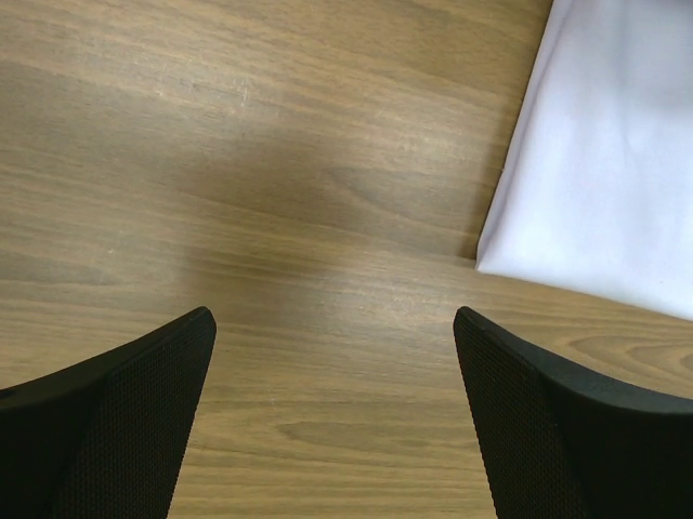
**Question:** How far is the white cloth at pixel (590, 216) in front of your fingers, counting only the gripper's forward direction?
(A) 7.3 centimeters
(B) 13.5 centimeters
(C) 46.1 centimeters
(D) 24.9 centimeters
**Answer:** (A)

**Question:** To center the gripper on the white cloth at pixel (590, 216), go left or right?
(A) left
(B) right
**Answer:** (B)

